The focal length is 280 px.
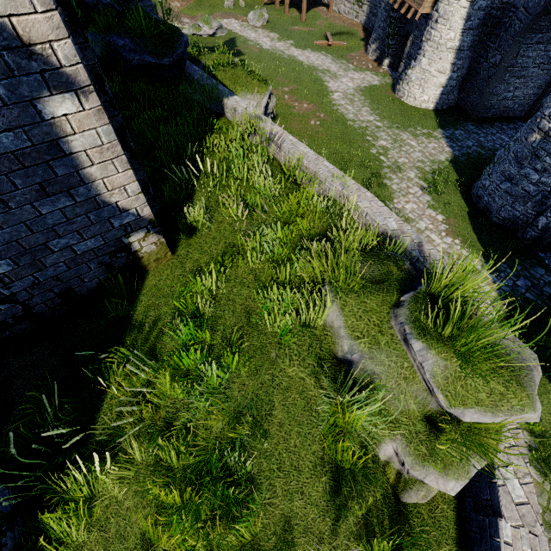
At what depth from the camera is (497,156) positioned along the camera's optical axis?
43.1 feet

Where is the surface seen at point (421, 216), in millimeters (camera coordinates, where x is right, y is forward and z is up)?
(6965, 13148, 2815)

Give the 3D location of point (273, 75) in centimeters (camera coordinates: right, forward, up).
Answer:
(-17, 2222, 1614)

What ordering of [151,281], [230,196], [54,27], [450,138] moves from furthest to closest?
[450,138] > [230,196] > [151,281] > [54,27]

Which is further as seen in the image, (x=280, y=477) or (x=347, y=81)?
(x=347, y=81)

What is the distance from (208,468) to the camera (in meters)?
3.17

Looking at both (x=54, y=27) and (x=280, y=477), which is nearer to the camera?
(x=54, y=27)

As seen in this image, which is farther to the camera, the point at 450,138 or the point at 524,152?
the point at 450,138

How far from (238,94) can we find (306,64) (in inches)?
600

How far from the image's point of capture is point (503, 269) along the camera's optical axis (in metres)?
11.4

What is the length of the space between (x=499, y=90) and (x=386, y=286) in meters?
21.9

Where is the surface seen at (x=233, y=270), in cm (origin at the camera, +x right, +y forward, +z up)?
(-76, 503, 9)

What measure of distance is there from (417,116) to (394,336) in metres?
20.6

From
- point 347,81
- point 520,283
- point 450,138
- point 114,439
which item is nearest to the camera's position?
point 114,439

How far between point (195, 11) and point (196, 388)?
4275 centimetres

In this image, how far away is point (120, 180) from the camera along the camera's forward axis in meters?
3.55

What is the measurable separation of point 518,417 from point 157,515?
4.20 metres

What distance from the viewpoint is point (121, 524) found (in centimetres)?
303

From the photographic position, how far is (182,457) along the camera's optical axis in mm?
3201

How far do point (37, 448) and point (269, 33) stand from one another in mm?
36466

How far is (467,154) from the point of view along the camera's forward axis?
1623cm

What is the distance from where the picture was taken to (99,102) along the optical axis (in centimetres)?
291

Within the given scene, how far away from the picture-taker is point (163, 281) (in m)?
4.81
